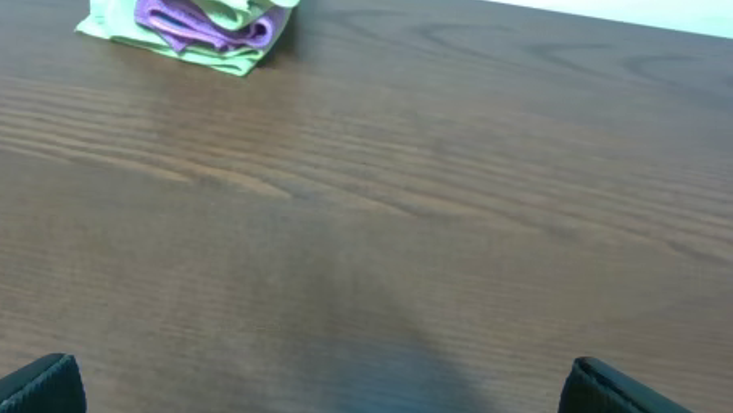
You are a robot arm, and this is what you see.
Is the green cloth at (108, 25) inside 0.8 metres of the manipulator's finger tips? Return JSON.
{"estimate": true}
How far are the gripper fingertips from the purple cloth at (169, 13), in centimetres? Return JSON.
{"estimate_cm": 35.5}
